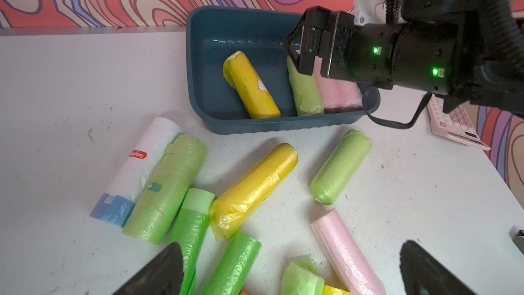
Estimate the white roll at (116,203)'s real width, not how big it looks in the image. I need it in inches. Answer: around 1.5 in
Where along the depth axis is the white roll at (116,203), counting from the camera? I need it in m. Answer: around 0.270 m
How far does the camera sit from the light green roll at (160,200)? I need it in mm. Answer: around 279 mm
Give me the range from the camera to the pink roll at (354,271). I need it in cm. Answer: around 30.7 cm
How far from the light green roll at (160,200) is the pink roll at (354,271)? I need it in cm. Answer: around 27.5 cm
